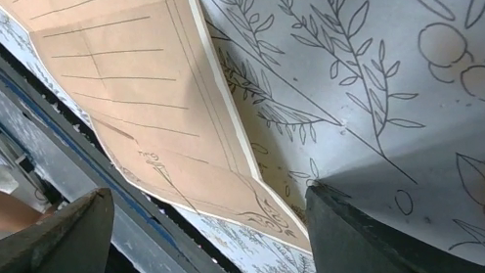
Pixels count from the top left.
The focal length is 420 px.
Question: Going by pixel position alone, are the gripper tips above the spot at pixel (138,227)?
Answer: Yes.

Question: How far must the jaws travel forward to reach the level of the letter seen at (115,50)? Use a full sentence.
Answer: In the gripper's forward direction, the gap from the tips to the letter seen at (115,50) measures 6.8 cm.

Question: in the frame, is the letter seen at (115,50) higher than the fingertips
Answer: Yes.

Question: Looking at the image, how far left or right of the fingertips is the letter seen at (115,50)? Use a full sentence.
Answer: Relative to the jaws, the side-to-side position of the letter seen at (115,50) is 4.1 cm to the left.

